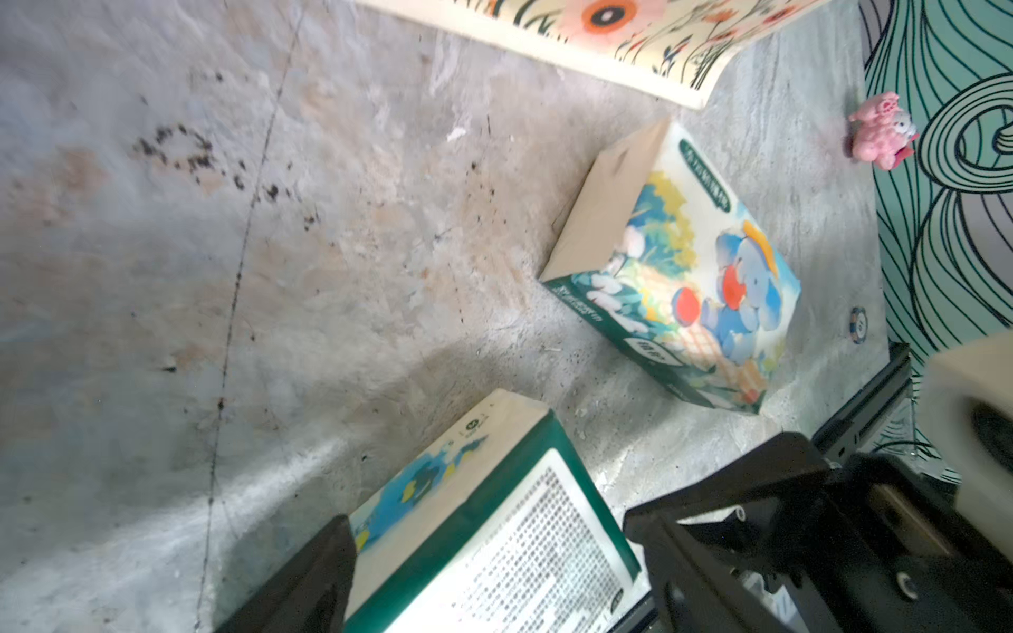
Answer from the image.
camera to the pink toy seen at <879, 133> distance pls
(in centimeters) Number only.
37
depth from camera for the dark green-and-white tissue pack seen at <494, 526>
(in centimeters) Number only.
13
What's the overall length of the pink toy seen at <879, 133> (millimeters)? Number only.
72
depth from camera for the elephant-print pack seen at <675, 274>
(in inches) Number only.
7
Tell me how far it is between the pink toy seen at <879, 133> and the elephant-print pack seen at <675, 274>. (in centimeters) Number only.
40
